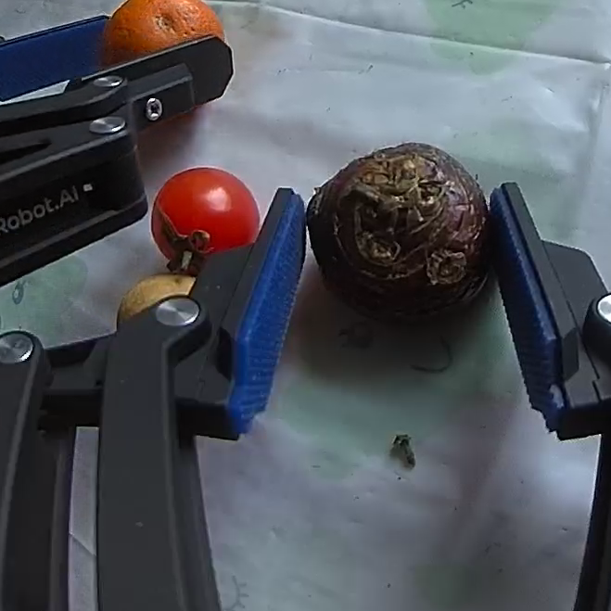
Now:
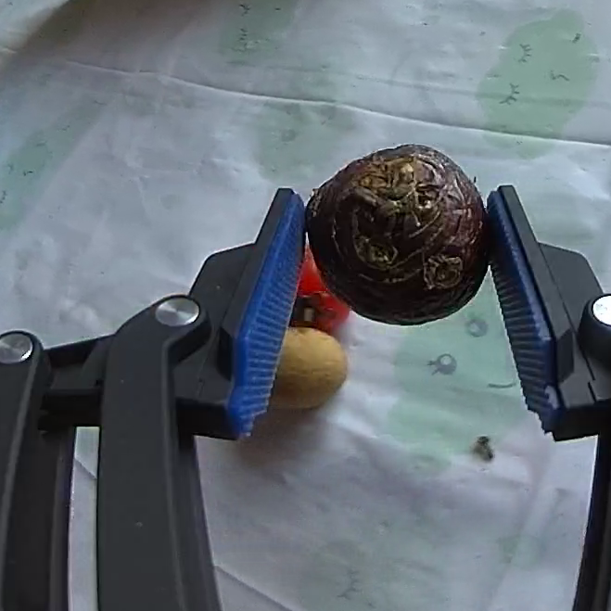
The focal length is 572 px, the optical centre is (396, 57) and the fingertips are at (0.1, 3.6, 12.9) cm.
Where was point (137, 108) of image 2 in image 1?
[55, 15]
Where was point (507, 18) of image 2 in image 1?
out of view
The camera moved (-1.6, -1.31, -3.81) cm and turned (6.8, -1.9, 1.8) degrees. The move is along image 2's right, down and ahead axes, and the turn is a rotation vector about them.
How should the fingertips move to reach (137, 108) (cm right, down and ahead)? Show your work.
In image 1: (55, 15)
Lens distortion: too large to triangulate
Estimated depth ≈ 27.3 cm
Right of the camera ≈ -13.4 cm
Down from the camera ≈ 2.7 cm
From the fingertips = (right, down, depth) − fingertips = (-13.4, 2.7, 27.3) − (0.1, 3.6, 12.9) = (-13.5, -0.9, 14.4) cm
Between the fingers? no
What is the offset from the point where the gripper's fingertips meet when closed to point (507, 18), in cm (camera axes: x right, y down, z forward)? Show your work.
In image 1: out of view, so can't triangulate
Estimated depth ≈ 24.5 cm
Right of the camera = (x − centre x) × depth ÷ focal length = (507 − 396) × 24.5 ÷ 572 = 4.8 cm
Down from the camera = (y − centre y) × depth ÷ focal length = (18 − 57) × 24.5 ÷ 572 = -1.7 cm
From the fingertips = (right, down, depth) − fingertips = (4.8, -1.7, 24.5) − (0.1, 3.6, 12.9) = (4.7, -5.3, 11.6) cm
Between the fingers? no
